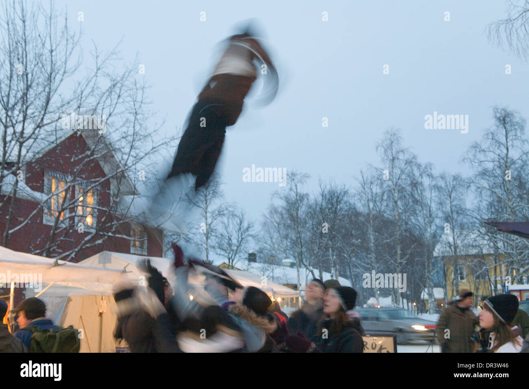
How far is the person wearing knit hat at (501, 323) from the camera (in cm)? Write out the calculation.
Endpoints: (499, 294), (499, 353)
Real span ≈ 34.4 cm
Span in pixels = 353 − 294 = 59 px
Focal length ≈ 490 px
Depth = focal length × real span / span in pixels = 490 × 34.4 / 59 = 285.7 cm
